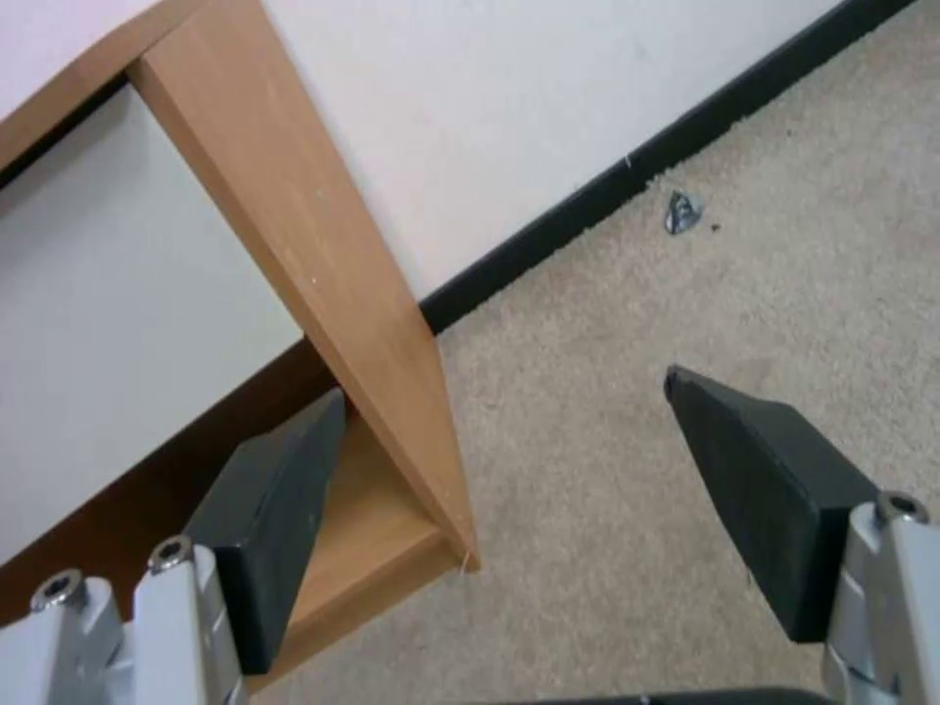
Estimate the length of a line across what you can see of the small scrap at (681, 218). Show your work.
True span ≈ 6.0 cm
Edges: (676, 234), (689, 195)
Span in pixels = sqrt((689 - 676)^2 + (234 - 195)^2) = 41 px
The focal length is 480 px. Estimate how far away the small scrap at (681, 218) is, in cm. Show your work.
Depth = focal length * true span / span in pixels = 480 * 6.0 / 41 = 70.2 cm
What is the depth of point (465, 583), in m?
0.513
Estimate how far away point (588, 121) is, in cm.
71.8
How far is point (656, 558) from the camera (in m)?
0.444
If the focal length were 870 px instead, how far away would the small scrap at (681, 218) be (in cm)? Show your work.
Depth = focal length * true span / span in pixels = 870 * 6.0 / 41 = 127.3 cm
